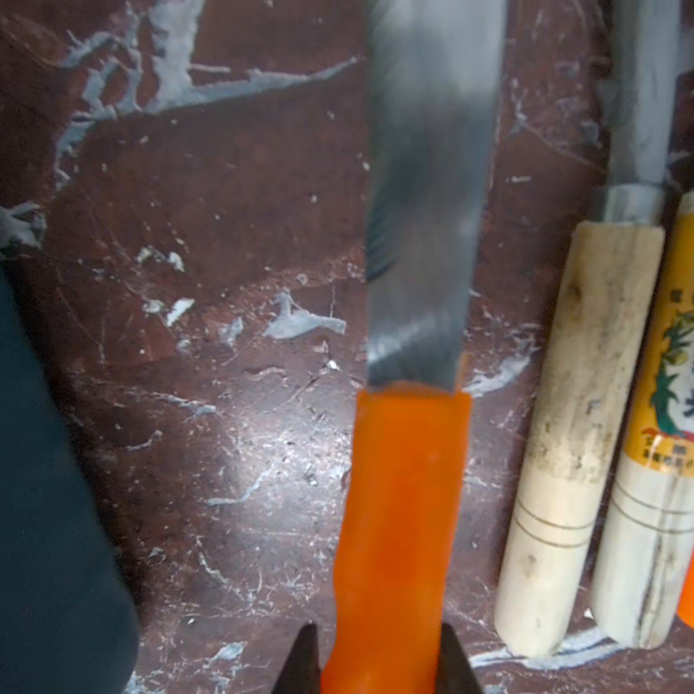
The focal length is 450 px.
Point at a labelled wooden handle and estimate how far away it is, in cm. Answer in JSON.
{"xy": [614, 258], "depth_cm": 10.9}
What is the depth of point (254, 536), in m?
0.17
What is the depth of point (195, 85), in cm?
12.1
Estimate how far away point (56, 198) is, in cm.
13.4
